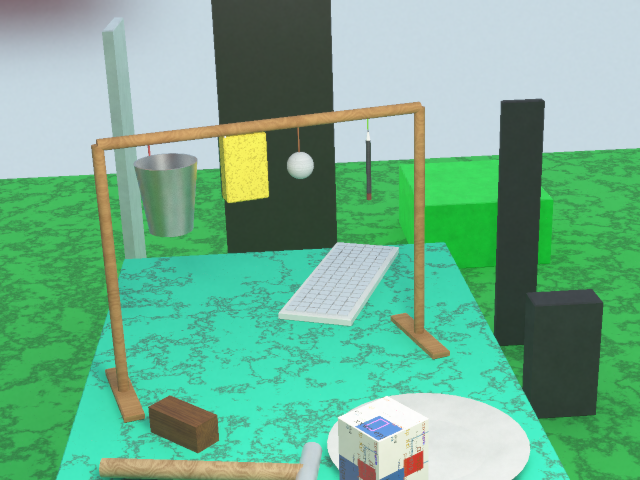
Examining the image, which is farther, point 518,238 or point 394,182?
point 394,182

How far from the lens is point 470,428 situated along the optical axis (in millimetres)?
1406

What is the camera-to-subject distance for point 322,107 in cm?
326.2

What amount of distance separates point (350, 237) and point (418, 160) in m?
3.161

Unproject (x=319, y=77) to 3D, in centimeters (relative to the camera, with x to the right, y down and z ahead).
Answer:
(-0.2, -51.1, 322.9)

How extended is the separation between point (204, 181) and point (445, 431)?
4.364 metres

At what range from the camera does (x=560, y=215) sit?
16.178 feet

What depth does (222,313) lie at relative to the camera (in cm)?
180.6

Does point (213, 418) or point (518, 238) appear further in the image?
point (518, 238)

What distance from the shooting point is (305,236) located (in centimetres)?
340.7

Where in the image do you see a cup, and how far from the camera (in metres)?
(168, 192), 1.372 metres

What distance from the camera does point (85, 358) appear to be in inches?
143.37

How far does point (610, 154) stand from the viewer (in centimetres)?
590.6

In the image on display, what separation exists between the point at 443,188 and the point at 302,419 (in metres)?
3.066

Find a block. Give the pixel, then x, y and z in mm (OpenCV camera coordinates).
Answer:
[184,424], at (-182, 247, 1376)

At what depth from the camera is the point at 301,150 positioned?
3.306 meters

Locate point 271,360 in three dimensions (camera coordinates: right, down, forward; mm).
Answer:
(-77, 191, 1628)

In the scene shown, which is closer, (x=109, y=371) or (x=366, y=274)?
(x=109, y=371)

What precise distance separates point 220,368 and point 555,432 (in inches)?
68.62
